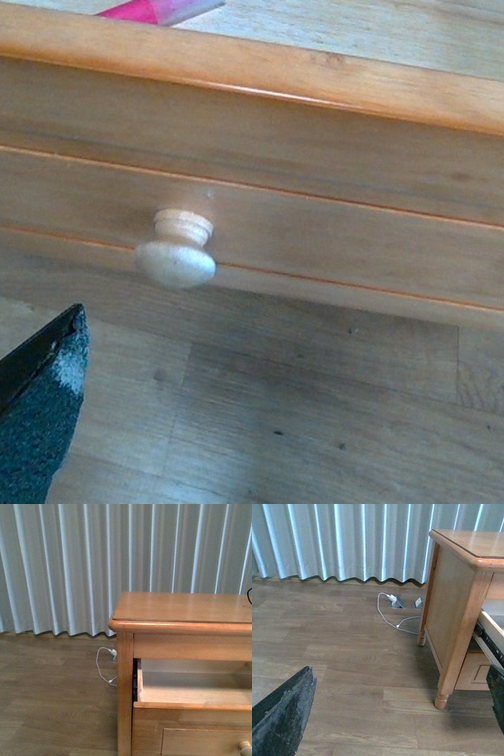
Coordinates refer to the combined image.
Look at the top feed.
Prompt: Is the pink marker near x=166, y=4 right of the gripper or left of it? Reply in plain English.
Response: Left.

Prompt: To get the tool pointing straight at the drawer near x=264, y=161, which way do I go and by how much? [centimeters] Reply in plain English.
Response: The move is 0.5 centimetres to the left and 1.5 centimetres up.

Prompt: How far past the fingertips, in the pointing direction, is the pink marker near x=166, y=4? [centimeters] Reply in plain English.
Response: Approx. 17.9 centimetres.

